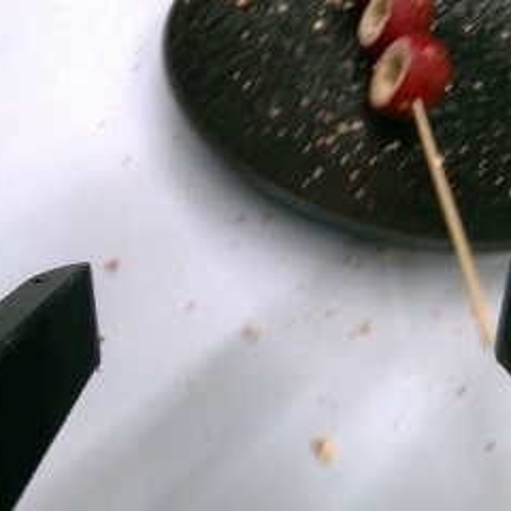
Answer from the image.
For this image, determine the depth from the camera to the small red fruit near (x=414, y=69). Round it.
0.17 meters
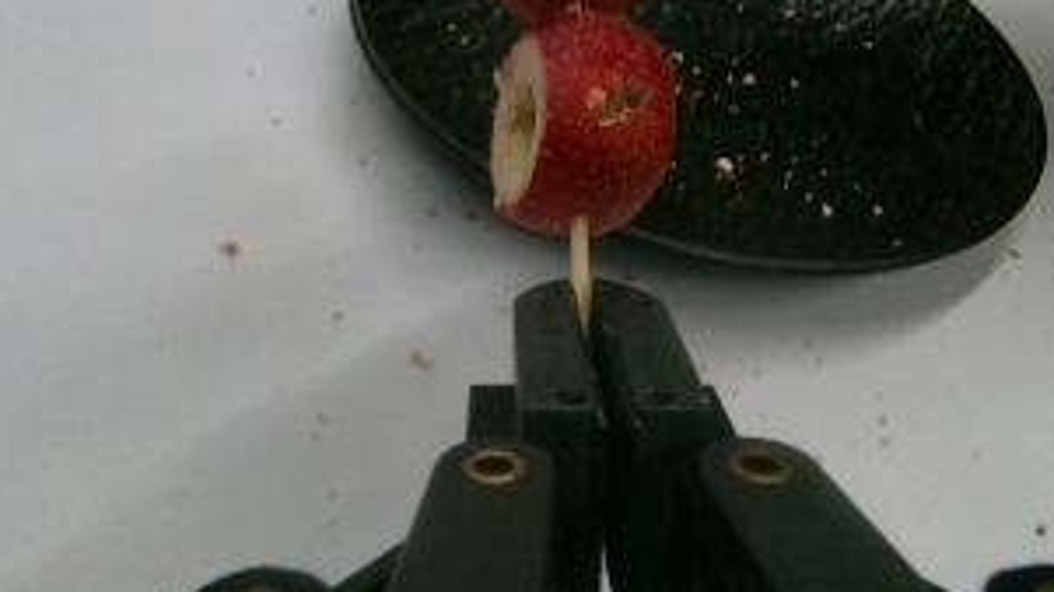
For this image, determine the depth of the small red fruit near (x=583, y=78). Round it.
0.08 meters
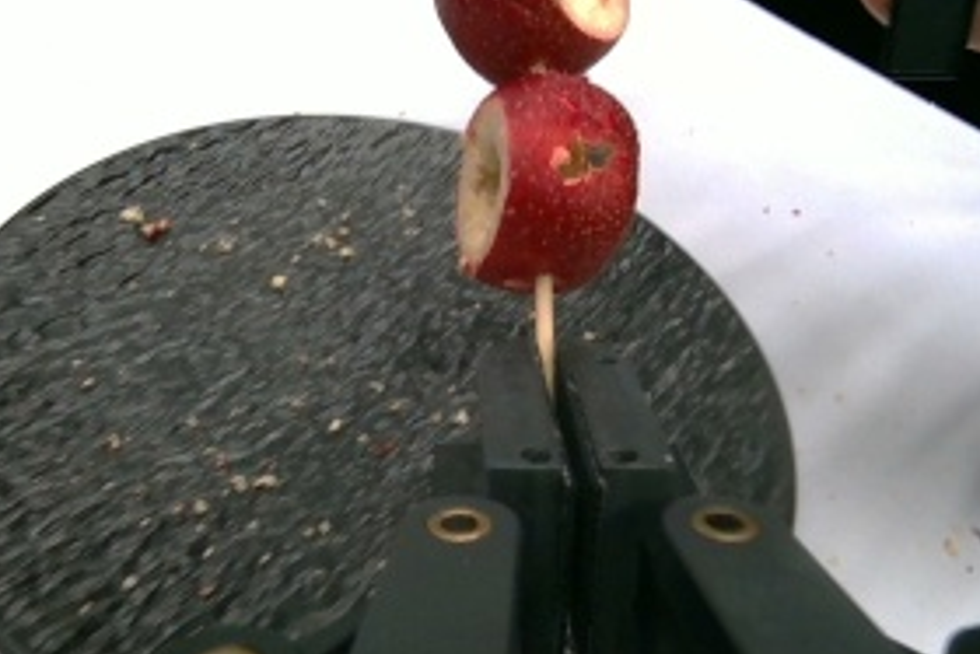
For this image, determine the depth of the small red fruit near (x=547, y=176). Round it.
0.09 meters
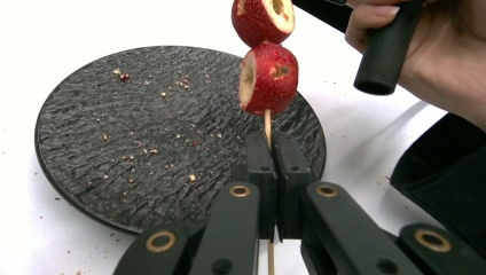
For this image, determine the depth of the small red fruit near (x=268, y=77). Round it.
0.09 meters
